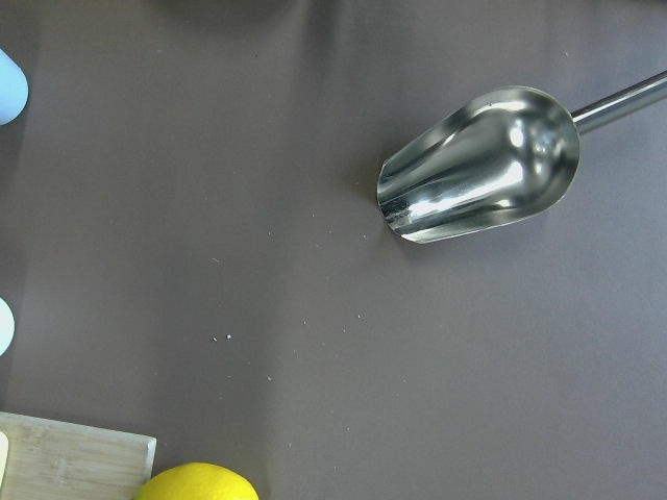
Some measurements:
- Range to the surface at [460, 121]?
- 14.2 inches
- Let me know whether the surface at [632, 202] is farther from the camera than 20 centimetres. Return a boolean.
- true
